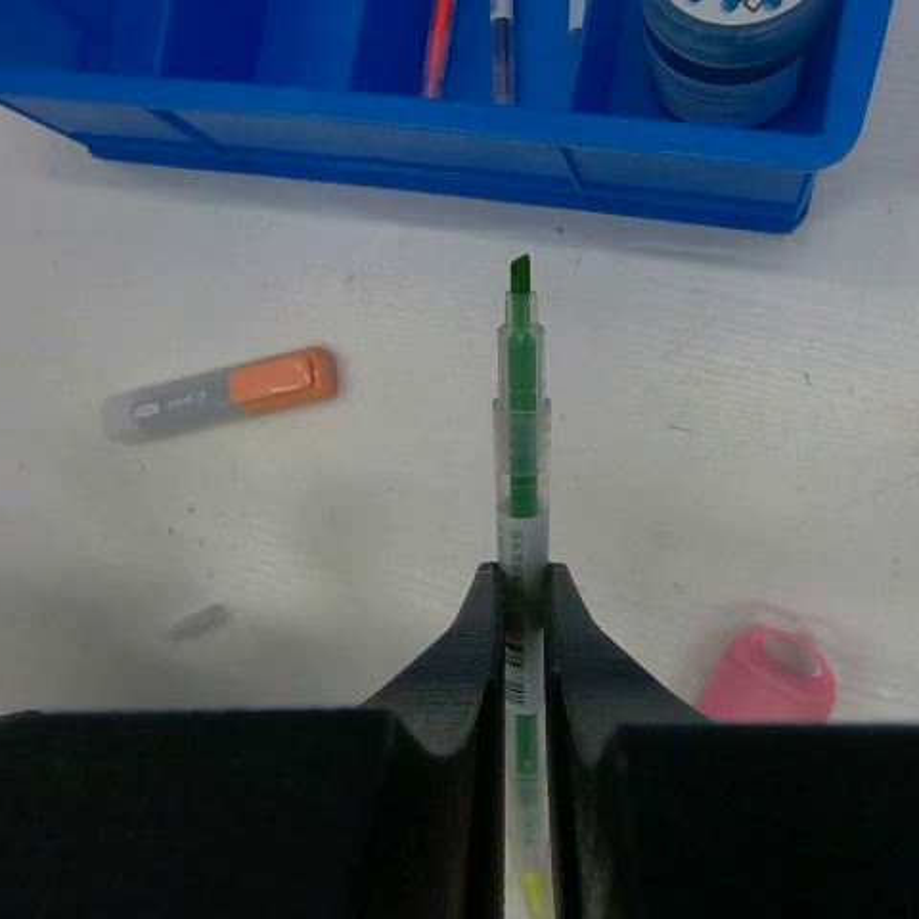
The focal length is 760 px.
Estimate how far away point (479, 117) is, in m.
0.235
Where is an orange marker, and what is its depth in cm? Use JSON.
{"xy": [297, 378], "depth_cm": 32.5}
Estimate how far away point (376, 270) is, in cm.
33.4
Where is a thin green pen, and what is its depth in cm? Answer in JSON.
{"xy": [523, 406], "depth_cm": 12.9}
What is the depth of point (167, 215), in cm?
35.7
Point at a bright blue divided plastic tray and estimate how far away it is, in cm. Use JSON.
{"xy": [238, 58], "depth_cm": 32.6}
